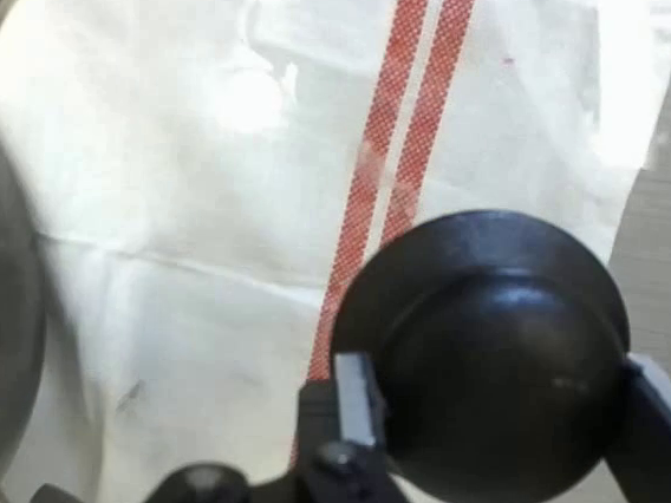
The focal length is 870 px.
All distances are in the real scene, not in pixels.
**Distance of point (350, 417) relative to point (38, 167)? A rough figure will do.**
8 inches

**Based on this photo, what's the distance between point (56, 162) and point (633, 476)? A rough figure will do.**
9 inches

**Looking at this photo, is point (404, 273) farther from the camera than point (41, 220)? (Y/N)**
N

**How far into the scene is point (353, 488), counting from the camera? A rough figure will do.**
5 inches

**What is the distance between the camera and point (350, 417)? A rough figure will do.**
6 inches

